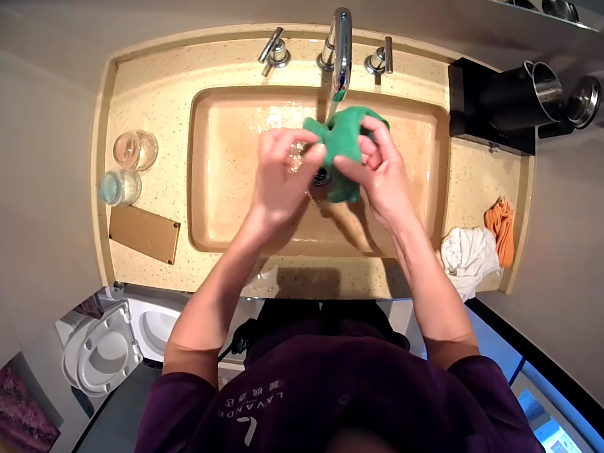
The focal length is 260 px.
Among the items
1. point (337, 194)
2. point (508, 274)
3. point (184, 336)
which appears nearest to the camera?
point (184, 336)

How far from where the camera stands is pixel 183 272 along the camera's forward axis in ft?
1.769

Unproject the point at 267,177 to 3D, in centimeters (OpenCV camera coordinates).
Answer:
(-4.2, -5.9, 30.9)

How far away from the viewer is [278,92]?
21.88 inches

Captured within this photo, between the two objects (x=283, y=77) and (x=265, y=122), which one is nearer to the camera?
(x=283, y=77)

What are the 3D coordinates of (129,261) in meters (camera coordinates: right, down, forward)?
(-0.425, 0.085, 0.532)

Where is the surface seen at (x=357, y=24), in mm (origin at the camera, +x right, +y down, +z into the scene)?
(106, -404, 396)

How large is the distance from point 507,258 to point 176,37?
92.8cm

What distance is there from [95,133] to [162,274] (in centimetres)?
37.5

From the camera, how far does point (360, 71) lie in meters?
0.457

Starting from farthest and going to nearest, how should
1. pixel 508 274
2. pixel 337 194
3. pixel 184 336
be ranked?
pixel 508 274 → pixel 337 194 → pixel 184 336

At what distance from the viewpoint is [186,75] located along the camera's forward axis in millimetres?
449

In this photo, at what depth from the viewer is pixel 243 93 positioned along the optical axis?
551 mm

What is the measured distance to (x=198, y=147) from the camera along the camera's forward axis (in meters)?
0.553

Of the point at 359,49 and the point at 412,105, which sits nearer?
the point at 359,49

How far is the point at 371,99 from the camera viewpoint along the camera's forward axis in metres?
0.573

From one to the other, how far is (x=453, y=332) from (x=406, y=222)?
0.188 meters

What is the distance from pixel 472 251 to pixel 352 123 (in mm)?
416

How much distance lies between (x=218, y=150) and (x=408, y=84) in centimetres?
46.3

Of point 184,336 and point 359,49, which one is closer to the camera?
point 184,336

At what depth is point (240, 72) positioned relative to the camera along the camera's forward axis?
0.454 metres

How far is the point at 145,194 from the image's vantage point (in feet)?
1.657

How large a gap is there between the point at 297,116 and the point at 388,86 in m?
0.221
